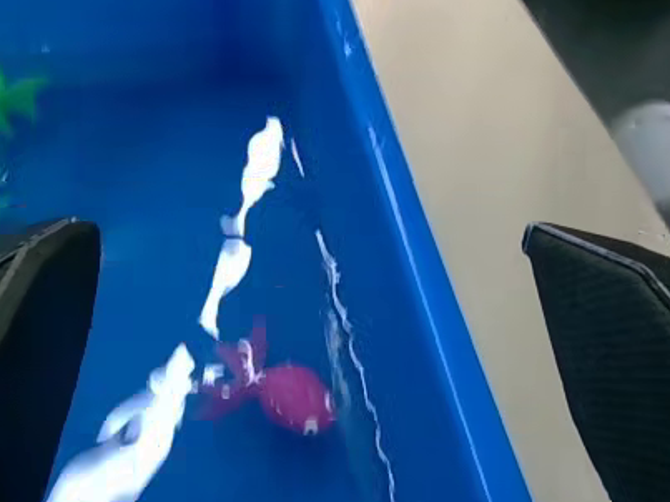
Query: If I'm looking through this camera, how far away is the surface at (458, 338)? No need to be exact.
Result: 0.15 m
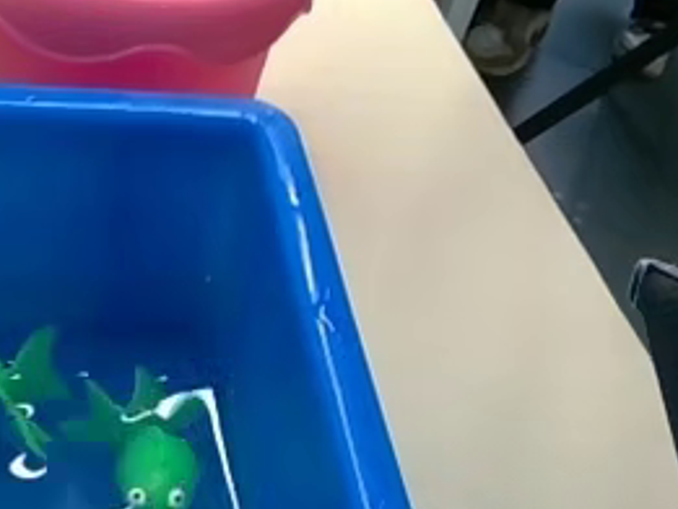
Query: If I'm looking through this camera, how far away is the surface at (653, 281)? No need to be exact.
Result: 0.10 m
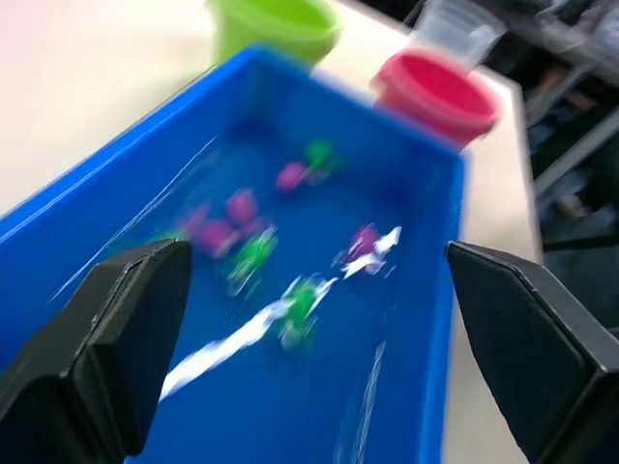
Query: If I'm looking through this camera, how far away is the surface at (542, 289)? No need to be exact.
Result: 0.07 m
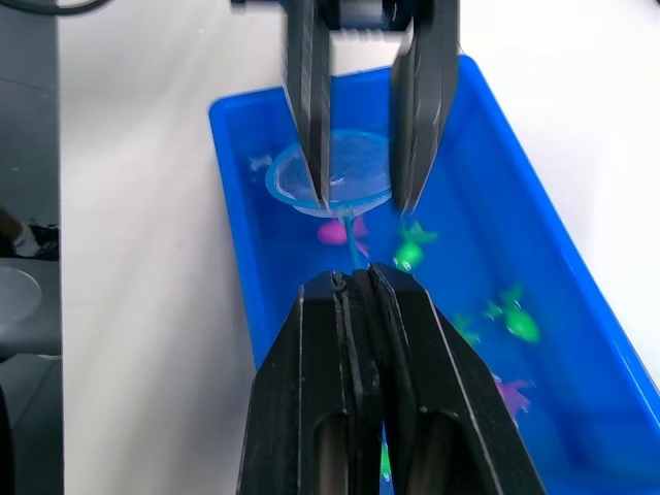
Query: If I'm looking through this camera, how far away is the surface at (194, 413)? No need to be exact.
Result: 0.24 m
